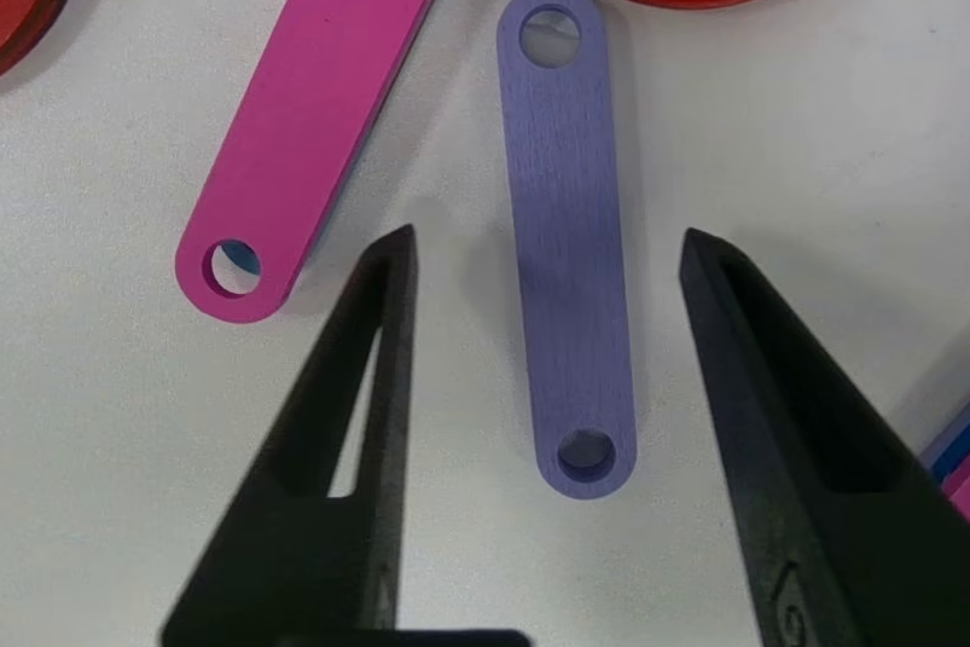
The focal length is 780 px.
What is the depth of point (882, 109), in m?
0.133
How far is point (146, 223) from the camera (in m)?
0.138
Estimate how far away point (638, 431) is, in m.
0.141
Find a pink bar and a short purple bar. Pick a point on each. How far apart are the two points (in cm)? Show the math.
Pink bar: pixel (327, 79), depth ≈ 12.3 cm
Short purple bar: pixel (568, 248), depth ≈ 13.0 cm
Gap in the image plane ≈ 4.7 cm
Depth gap = 13.0 − 12.3 = 0.7 cm
Distance = √(gap in the image plane² + depth gap²) = √(4.7² + 0.7²) = 4.8 cm
